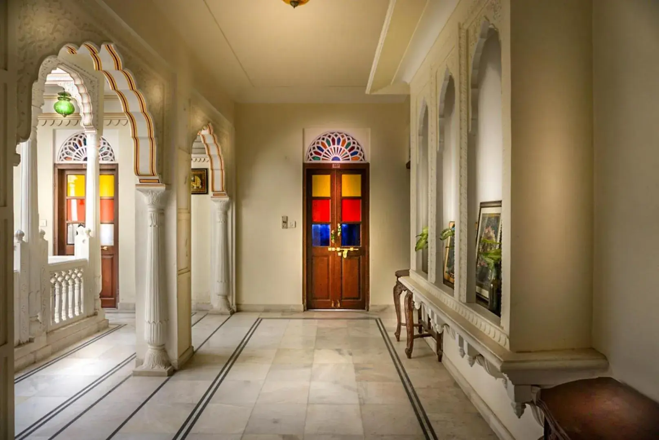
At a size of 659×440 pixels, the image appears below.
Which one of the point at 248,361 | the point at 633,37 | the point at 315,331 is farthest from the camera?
the point at 315,331

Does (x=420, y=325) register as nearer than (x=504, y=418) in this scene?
No

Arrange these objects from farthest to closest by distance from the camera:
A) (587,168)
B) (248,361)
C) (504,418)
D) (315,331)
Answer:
(315,331)
(248,361)
(504,418)
(587,168)

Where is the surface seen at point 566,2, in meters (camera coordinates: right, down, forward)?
(1.21, -1.11, 2.05)

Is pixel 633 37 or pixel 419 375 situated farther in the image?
pixel 419 375

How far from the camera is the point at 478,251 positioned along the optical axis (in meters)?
3.06

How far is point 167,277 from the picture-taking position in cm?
400

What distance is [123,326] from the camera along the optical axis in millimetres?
5777

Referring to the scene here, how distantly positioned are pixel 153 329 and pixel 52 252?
13.5ft

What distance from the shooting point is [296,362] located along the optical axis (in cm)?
431

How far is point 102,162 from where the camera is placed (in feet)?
22.6

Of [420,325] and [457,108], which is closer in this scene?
[457,108]

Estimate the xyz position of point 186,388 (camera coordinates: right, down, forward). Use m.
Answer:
(-1.29, 1.53, 3.63)

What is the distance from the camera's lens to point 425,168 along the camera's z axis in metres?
4.29

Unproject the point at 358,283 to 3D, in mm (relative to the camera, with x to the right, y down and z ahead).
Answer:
(483, 1070, 6738)

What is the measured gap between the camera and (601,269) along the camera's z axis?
2004 mm

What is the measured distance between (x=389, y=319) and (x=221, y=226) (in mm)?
3047

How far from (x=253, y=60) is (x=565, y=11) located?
3765 mm

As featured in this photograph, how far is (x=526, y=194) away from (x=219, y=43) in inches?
144

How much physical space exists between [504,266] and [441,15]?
2.18 meters

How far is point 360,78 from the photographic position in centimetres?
576

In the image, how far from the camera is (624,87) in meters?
1.81

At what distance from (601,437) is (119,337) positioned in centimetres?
540
